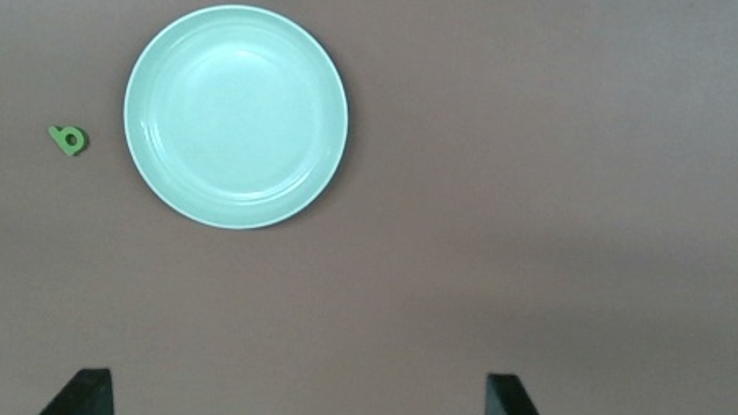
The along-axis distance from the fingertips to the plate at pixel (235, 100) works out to 42.8 cm.
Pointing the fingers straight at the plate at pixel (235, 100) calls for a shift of 8.7 cm to the left and 6.2 cm up.
